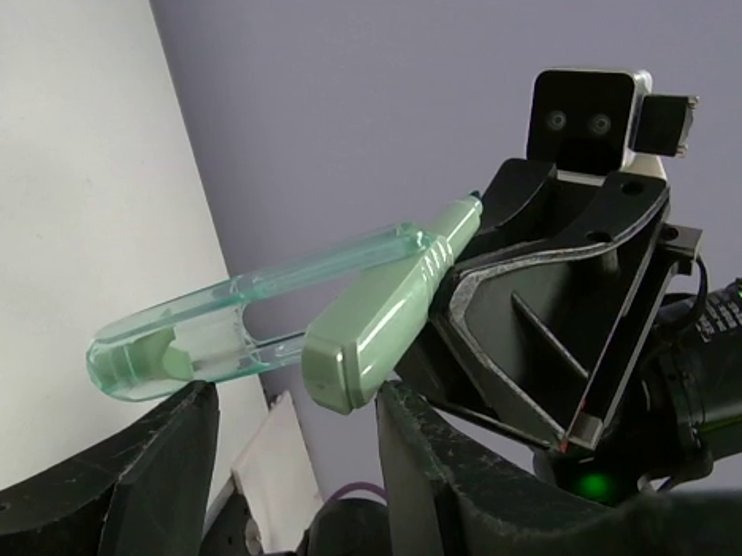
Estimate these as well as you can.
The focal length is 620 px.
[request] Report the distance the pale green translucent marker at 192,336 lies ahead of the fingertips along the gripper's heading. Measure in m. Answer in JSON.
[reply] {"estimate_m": 0.009}
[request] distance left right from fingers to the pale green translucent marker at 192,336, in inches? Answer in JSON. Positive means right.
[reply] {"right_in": -0.9}
